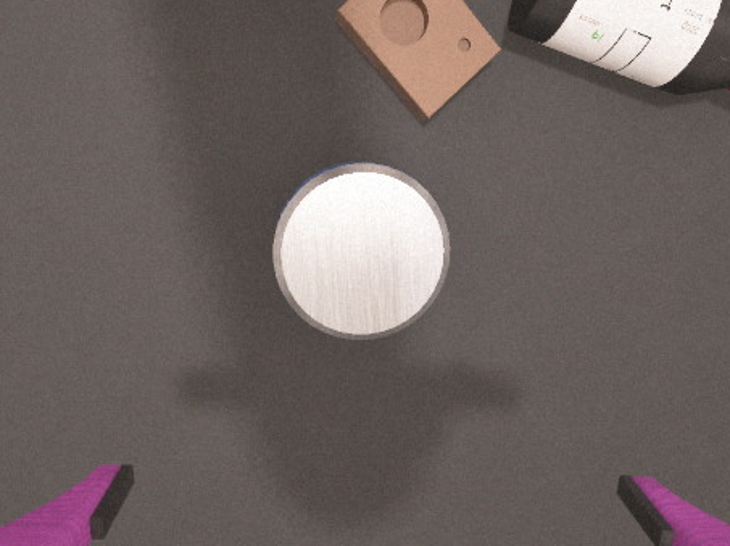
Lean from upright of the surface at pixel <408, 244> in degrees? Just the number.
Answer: 90
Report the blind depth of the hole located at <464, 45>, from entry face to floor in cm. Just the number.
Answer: 0.3
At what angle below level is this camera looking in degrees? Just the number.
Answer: 78
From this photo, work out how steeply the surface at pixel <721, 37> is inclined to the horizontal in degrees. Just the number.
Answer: 11
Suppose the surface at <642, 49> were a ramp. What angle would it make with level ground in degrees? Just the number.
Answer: 46
